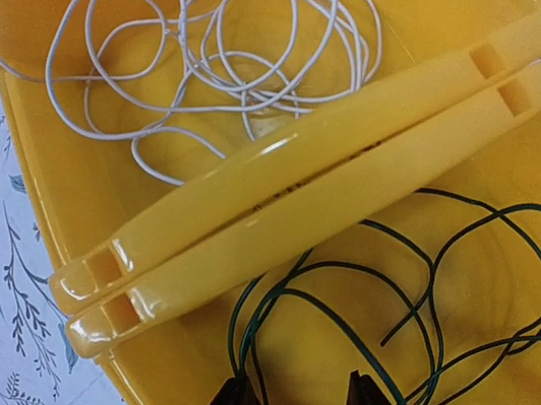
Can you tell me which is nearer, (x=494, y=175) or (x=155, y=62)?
(x=494, y=175)

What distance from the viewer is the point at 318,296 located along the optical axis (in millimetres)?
132

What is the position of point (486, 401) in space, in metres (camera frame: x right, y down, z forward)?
(0.095, 0.089, 0.115)

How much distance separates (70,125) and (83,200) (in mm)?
33

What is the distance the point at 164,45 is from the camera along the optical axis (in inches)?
5.60

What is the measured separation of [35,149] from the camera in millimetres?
108

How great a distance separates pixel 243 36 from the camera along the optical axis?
14.0cm

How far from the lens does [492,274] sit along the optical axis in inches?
4.84

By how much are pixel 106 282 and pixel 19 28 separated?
129 mm

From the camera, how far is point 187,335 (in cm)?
13.6

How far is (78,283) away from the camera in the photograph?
0.065m

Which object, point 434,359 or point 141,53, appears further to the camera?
point 141,53

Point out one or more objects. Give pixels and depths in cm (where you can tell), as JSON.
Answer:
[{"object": "white cable", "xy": [241, 98]}, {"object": "double yellow wall", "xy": [303, 191], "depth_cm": 5.8}, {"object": "dark green cable", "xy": [354, 340]}]

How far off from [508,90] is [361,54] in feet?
0.264

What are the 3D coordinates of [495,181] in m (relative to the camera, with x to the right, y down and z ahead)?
(0.093, -0.010, 0.123)

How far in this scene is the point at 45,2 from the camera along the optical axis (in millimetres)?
110
